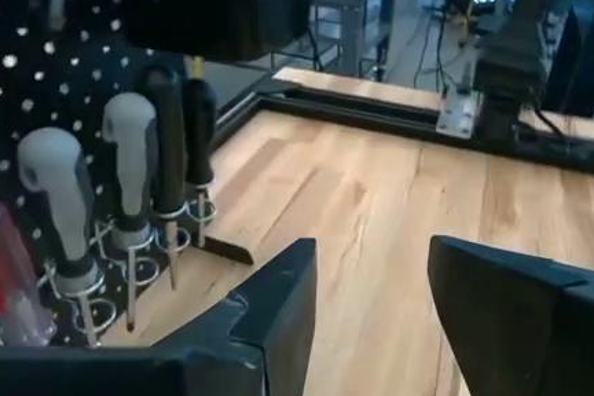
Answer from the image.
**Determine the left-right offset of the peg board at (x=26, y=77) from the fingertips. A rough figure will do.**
Left by 19 cm

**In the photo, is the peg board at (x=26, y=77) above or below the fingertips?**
Above

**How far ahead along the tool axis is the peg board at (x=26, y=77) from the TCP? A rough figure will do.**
15 cm

